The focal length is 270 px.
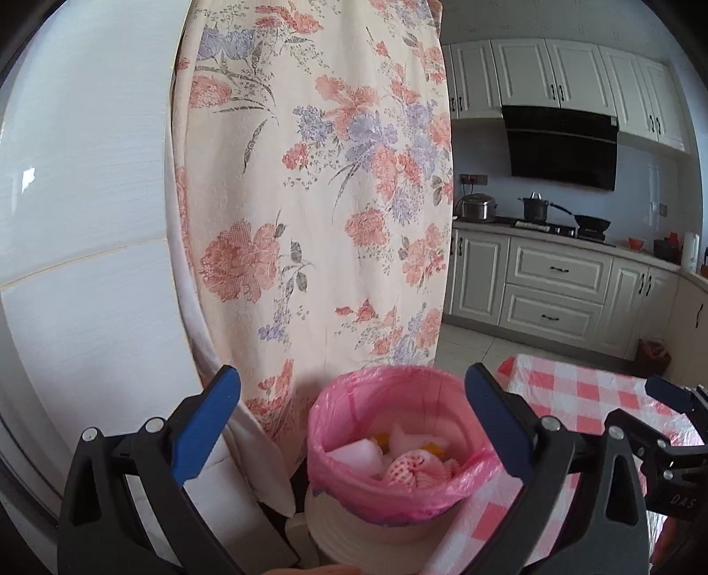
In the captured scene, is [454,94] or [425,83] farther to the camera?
[454,94]

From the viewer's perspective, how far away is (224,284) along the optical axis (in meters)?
0.29

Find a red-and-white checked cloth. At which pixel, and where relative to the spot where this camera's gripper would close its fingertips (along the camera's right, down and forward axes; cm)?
(575, 394), offset (43.6, 16.8, 24.0)

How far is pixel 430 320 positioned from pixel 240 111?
2.202 ft

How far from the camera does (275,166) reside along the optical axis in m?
0.31

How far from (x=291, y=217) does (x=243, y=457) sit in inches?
13.98

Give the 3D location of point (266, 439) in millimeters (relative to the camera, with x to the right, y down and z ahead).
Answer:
(-116, 200, 316)

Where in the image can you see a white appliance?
[80, 221]

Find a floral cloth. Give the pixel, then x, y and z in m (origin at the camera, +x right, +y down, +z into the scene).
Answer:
(319, 199), at (-0.050, -0.135, 0.387)

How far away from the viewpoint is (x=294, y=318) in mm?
394

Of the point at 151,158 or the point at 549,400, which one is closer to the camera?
the point at 151,158

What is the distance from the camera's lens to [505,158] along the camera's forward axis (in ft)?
5.92

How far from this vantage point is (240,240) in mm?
283

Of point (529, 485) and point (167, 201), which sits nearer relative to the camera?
point (529, 485)

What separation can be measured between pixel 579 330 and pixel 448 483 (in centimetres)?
178.1

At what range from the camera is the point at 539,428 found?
0.06 meters

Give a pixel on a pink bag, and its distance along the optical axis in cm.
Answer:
(354, 416), 41.6 cm

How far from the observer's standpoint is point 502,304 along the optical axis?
1690mm

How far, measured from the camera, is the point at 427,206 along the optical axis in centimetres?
63.1

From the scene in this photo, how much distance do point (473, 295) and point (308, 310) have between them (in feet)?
5.55

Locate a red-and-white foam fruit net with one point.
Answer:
[409,469]

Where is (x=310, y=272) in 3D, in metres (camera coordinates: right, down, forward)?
(-0.063, -0.027, 0.405)
